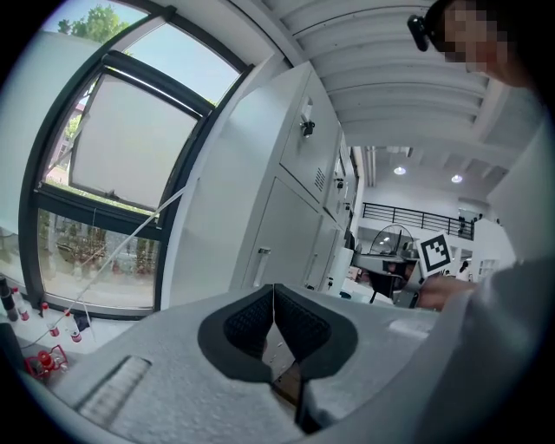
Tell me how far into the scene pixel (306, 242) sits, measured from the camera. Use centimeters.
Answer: about 41.8 centimeters
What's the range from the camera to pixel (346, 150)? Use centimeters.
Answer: about 63.1 centimeters
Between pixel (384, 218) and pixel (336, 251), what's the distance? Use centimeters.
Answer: about 678.5 centimeters
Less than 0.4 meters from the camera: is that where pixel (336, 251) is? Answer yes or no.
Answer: no
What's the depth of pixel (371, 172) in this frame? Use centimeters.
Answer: about 541.2 centimeters
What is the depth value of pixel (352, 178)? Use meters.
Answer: about 0.865 meters
